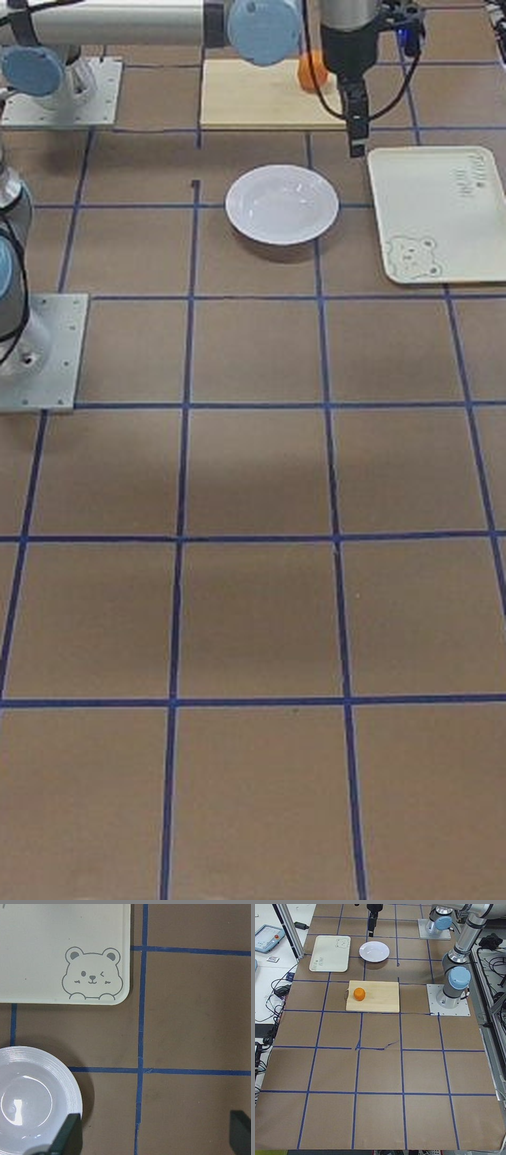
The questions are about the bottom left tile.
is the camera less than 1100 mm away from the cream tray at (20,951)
yes

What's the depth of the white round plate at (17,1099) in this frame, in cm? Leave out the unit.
47.0

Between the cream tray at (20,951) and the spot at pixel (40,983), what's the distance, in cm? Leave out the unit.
7.1

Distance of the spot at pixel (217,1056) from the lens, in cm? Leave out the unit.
47.8

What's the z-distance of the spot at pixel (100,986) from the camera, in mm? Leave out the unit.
474

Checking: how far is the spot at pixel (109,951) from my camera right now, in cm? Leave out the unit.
47.4

